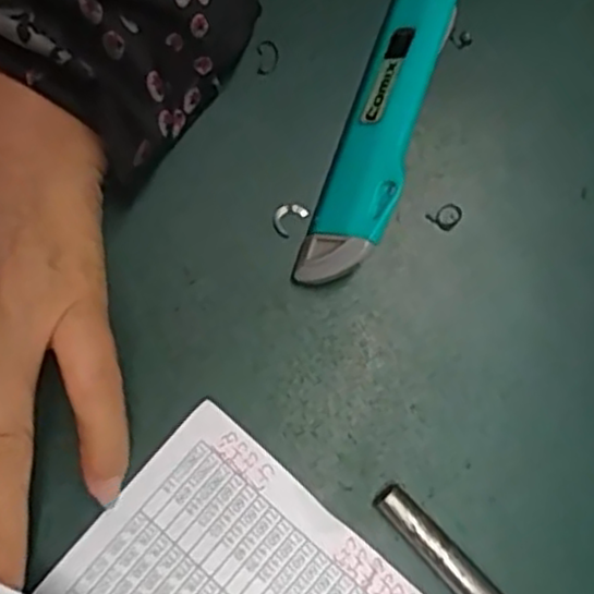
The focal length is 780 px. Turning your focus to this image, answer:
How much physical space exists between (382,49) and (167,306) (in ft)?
0.365

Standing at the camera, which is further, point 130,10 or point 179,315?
point 179,315

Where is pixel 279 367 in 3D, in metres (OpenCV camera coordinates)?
(-0.006, 0.022, 0.248)

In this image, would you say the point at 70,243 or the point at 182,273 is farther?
the point at 182,273

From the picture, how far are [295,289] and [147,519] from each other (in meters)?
0.083

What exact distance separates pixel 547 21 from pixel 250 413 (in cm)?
17.7

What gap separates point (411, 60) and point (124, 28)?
0.303 ft

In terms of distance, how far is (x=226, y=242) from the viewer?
25.5 centimetres

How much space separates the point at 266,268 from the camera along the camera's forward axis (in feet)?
0.834

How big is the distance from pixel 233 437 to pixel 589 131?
0.159 m

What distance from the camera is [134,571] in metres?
0.232

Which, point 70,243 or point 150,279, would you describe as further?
point 150,279

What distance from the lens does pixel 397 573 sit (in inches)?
9.25

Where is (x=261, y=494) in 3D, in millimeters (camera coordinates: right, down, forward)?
(-11, 58, 237)

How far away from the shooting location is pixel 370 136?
0.813 ft

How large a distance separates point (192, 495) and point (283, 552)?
0.103ft

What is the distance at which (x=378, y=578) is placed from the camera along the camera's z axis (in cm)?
23.4

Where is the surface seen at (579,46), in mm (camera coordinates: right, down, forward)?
(101, -90, 279)

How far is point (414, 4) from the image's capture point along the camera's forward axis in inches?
10.14

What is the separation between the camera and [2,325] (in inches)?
7.97

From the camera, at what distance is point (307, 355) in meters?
0.249
